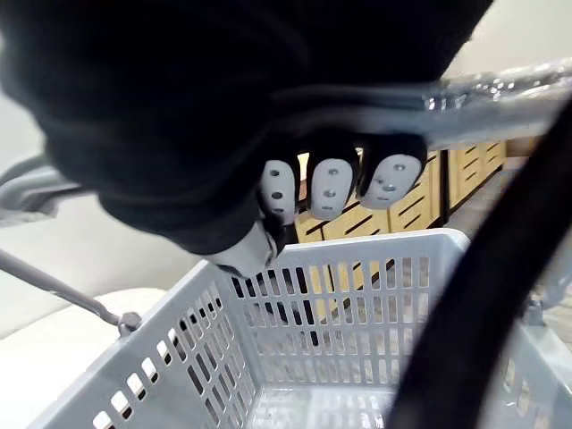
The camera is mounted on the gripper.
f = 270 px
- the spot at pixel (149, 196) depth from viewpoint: 2.6 inches.
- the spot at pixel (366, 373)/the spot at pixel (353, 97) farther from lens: The spot at pixel (366, 373).
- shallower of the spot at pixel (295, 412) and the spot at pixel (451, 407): The spot at pixel (451, 407).
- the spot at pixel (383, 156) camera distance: 3.2 inches.
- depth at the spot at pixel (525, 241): 2.8 inches.
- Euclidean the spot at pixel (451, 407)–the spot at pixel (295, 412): 10.7 inches.
